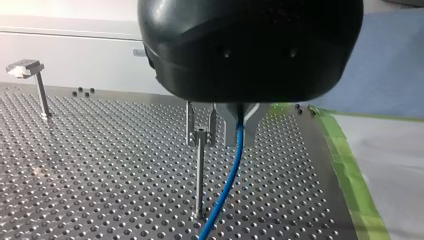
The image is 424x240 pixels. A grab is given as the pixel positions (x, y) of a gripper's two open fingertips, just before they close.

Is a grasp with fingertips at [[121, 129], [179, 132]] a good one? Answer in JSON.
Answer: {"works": false, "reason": "misses"}

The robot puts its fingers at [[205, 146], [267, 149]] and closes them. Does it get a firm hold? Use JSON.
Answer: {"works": false, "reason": "misses"}

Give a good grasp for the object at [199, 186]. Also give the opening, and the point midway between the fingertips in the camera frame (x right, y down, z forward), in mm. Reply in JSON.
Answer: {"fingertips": [[168, 124], [234, 136]], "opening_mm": 76, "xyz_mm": [-16, 1, 335]}

